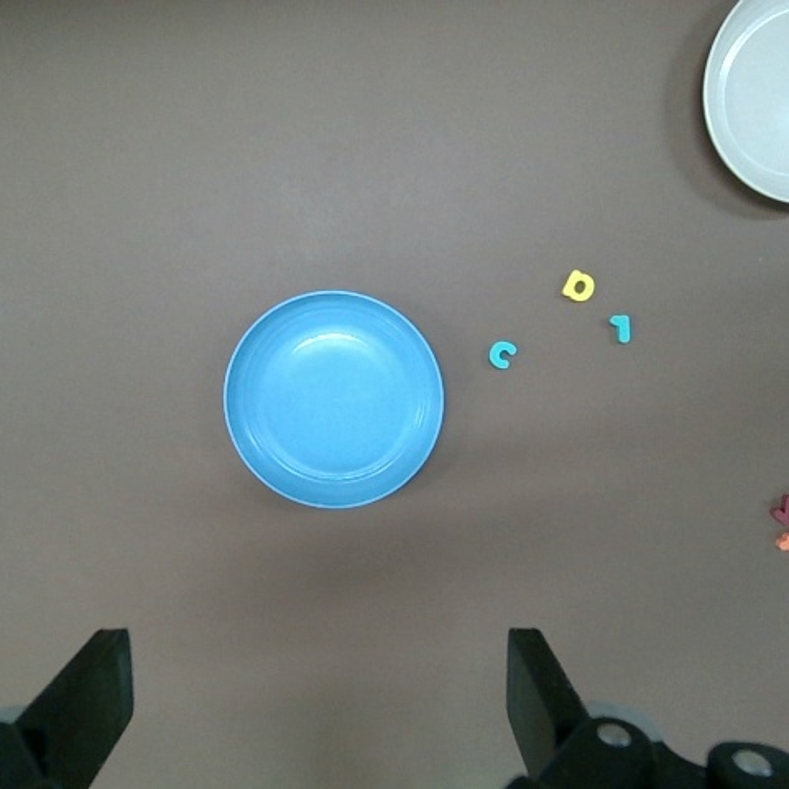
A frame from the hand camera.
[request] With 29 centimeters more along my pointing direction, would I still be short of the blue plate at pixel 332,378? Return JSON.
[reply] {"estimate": true}
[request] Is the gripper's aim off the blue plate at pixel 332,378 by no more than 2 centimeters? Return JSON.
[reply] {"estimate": false}
